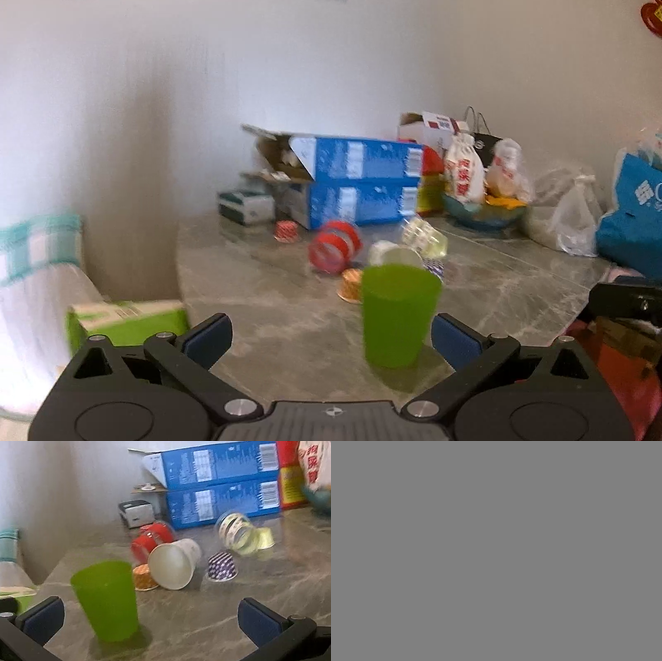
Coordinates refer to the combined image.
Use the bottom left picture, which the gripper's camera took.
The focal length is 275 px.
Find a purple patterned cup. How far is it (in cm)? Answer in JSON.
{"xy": [223, 567], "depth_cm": 39.9}
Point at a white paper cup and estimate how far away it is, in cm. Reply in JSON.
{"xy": [175, 563], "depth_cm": 39.8}
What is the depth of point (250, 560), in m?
0.452
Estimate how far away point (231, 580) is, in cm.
39.5
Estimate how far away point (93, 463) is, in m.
0.913
